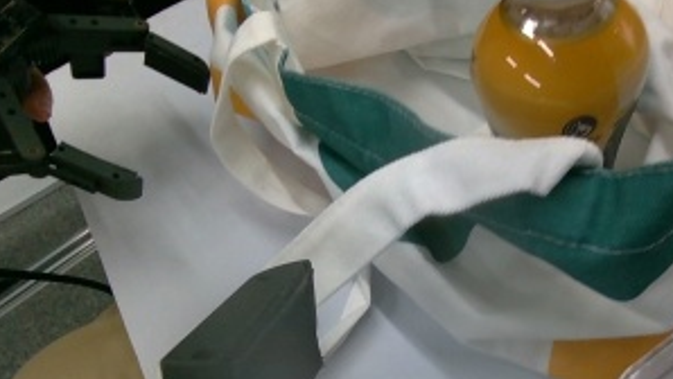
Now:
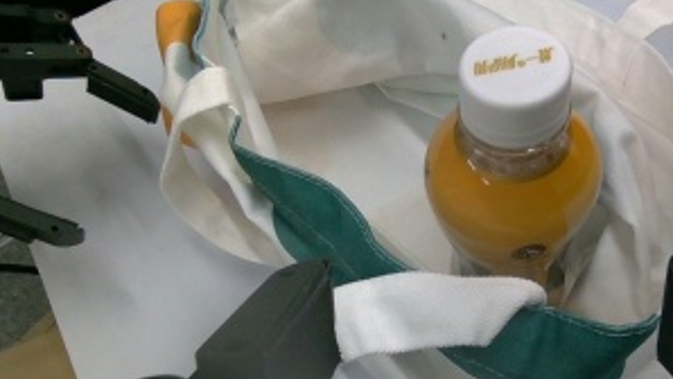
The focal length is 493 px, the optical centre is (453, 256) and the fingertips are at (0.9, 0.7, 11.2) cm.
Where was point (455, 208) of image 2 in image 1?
[503, 89]
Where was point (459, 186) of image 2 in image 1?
[506, 60]
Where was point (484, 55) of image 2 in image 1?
out of view
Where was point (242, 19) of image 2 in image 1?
out of view
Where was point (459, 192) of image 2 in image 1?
[507, 68]
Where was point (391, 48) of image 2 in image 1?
[426, 9]
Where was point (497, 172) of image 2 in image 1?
[546, 37]
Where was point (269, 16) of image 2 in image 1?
out of view
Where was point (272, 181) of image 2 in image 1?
[319, 104]
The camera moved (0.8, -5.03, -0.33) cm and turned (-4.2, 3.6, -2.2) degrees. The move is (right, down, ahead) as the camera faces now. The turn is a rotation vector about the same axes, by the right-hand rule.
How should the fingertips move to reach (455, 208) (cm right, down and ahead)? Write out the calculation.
In image 1: (503, 89)
Lens distortion: small
With the camera's turn undone = (503, 89) rotated by (4.2, -3.6, 2.2) degrees = (480, 50)
Parallax in y = 50 − 208 = -158 px
Pixels from centre = 50 − 256 = -206 px
Depth = (focal length × move down − pixels from centre × move ahead) ÷ parallax = (493 × (-5.03) − (-206) × (-0.33)) ÷ (-158) = (-2479.79 − 67.98) ÷ (-158) = -2547.77 ÷ (-158) = 16.1 cm
Right of the camera = (x − centre x) × depth ÷ focal length = (455 − 453) × 16.1 ÷ 493 = 0.1 cm
Down from the camera = (y − centre y) × depth ÷ focal length = (208 − 256) × 16.1 ÷ 493 = -1.6 cm
From the fingertips = (right, down, depth) − fingertips = (0.1, -1.6, 16.1) − (0.9, 0.7, 11.2) = (-0.8, -2.3, 4.9) cm
If I closed now, would that point be between the fingertips? no
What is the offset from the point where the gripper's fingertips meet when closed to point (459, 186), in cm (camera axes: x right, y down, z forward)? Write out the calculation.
In image 1: (506, 60)
Lens distortion: small
With the camera's turn undone = (506, 60) rotated by (4.2, -3.6, 2.2) degrees = (484, 20)
Parallax in y = 20 − 186 = -166 px
Pixels from centre = 20 − 256 = -236 px
Depth = (focal length × move down − pixels from centre × move ahead) ÷ parallax = (493 × (-5.03) − (-236) × (-0.33)) ÷ (-166) = (-2479.79 − 77.88) ÷ (-166) = -2557.67 ÷ (-166) = 15.4 cm
Right of the camera = (x − centre x) × depth ÷ focal length = (459 − 453) × 15.4 ÷ 493 = 0.2 cm
Down from the camera = (y − centre y) × depth ÷ focal length = (186 − 256) × 15.4 ÷ 493 = -2.2 cm
From the fingertips = (right, down, depth) − fingertips = (0.2, -2.2, 15.4) − (0.9, 0.7, 11.2) = (-0.7, -2.9, 4.2) cm
If I closed now, would that point be between the fingertips? no
